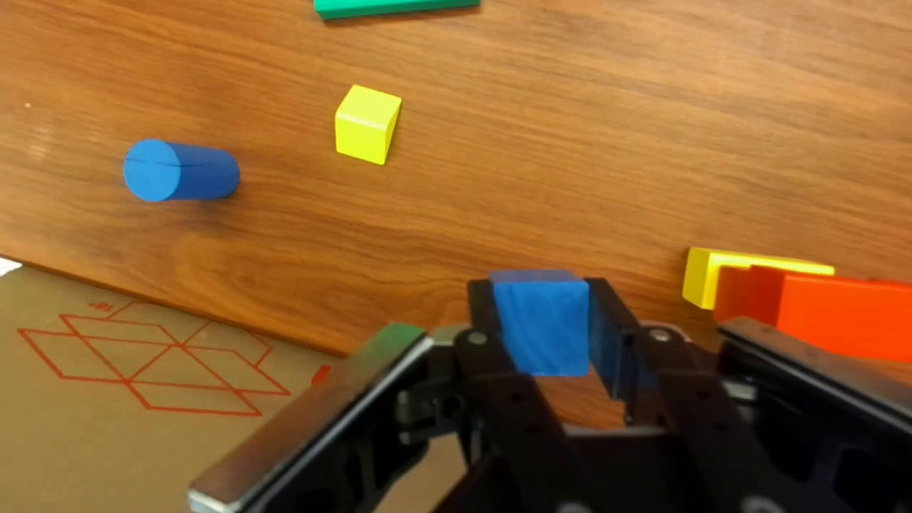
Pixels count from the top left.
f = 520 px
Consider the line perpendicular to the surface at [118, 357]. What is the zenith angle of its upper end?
76°

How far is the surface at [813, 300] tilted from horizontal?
1°

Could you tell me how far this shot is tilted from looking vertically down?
8°

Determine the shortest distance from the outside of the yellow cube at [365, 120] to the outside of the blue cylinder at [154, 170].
5.9 centimeters

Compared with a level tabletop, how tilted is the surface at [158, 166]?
2°

